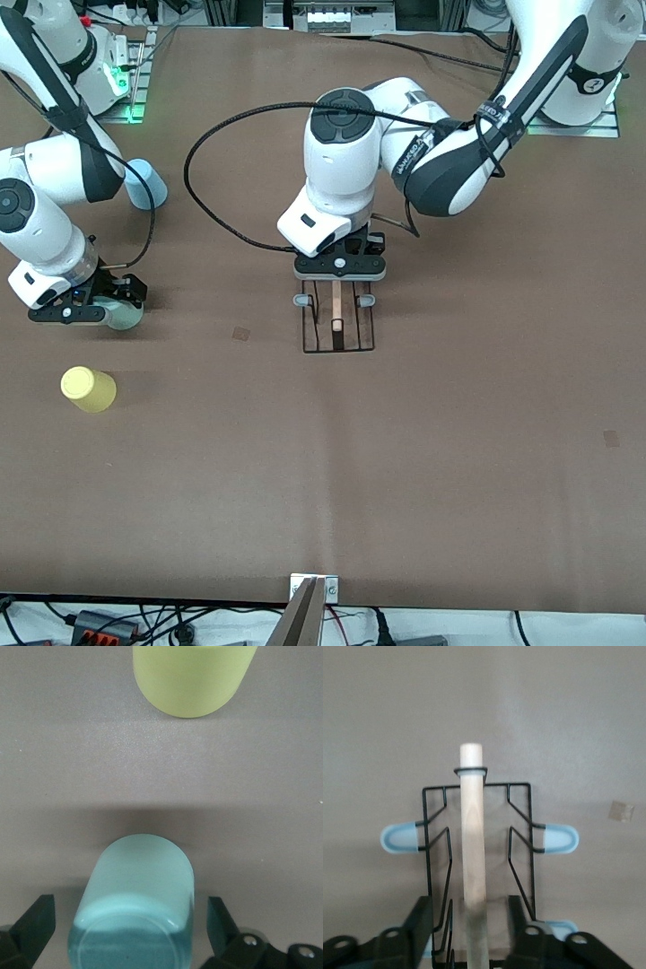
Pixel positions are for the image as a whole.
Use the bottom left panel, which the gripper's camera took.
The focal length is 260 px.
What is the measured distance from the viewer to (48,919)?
0.452 ft

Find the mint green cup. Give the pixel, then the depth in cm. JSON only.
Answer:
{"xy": [136, 908], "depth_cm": 10.9}

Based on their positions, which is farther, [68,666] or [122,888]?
[68,666]

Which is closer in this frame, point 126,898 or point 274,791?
point 126,898

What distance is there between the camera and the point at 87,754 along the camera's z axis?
0.183 metres

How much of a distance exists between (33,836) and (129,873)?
3.90 inches

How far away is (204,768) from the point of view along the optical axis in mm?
184

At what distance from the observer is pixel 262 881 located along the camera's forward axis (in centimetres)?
19.2

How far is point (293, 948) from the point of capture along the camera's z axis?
3.99 inches

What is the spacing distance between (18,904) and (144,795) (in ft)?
0.424

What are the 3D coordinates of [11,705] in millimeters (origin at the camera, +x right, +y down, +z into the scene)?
(-106, -73, 180)

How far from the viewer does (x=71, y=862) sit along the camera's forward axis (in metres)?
0.191

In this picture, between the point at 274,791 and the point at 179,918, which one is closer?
the point at 179,918

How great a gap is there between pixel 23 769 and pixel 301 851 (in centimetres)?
20.9

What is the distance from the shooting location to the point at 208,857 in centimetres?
19.0

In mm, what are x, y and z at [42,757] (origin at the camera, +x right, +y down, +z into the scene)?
(-86, -36, 183)

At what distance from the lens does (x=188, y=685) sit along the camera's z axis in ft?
0.449

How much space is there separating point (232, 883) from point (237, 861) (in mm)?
17
